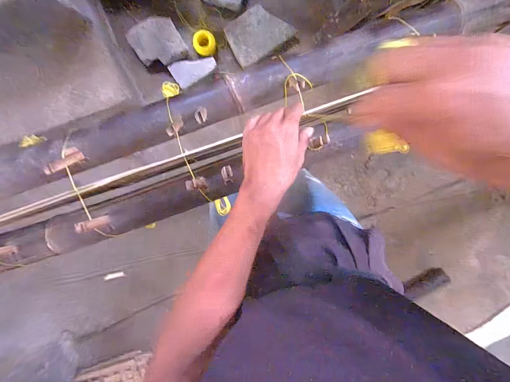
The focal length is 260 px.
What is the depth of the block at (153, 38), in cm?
115.1
